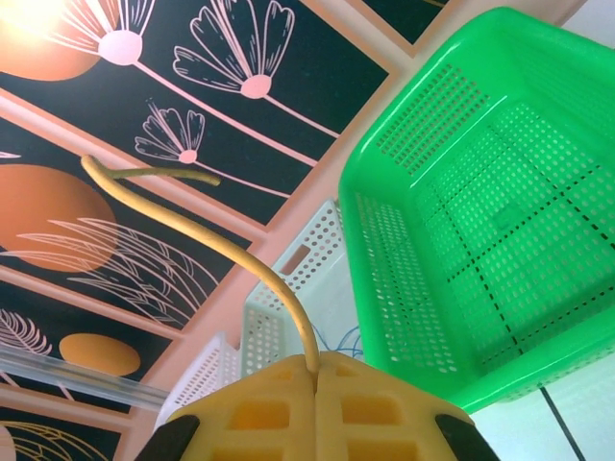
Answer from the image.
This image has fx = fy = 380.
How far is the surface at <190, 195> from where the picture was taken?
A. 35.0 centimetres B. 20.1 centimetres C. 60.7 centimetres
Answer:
C
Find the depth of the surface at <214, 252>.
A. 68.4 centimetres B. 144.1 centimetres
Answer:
A
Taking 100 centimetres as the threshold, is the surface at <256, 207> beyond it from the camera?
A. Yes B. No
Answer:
B
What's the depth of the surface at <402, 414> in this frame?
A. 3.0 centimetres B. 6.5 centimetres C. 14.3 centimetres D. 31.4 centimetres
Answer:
B
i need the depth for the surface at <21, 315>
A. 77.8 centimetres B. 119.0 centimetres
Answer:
A
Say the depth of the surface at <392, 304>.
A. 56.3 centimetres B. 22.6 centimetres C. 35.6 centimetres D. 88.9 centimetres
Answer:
C
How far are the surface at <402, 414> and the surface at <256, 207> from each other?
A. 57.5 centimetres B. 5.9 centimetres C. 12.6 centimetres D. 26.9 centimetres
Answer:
A
